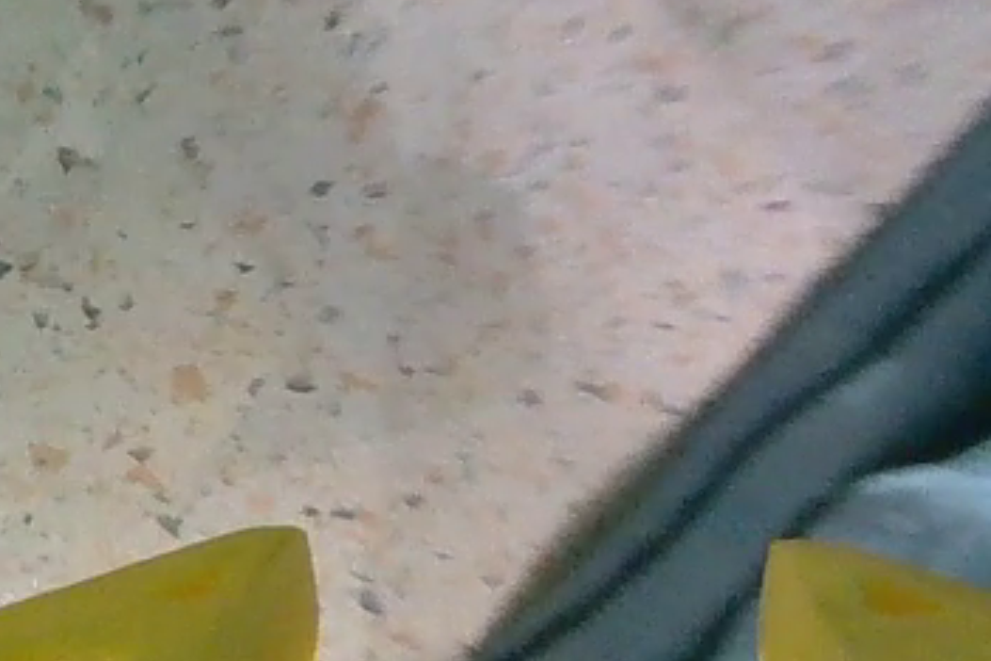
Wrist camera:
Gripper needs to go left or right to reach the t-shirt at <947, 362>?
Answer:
right
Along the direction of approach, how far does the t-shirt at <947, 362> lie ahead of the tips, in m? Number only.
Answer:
0.059
